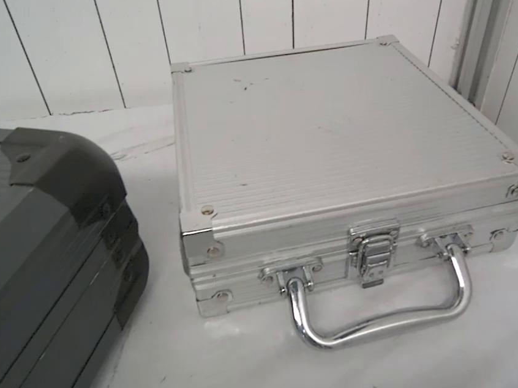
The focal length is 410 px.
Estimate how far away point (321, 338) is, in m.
0.23
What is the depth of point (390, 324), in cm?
23.8
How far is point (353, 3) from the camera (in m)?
0.43
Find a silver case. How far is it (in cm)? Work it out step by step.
Pixel: (340, 146)
Endpoints: (179, 193), (515, 145)
Apparent span = sqrt((515 - 179)^2 + (193 - 145)^2) = 339 px
True span ≈ 21.6 cm
Depth = focal length * true span / apparent span = 410 * 21.6 / 339 = 26.1 cm
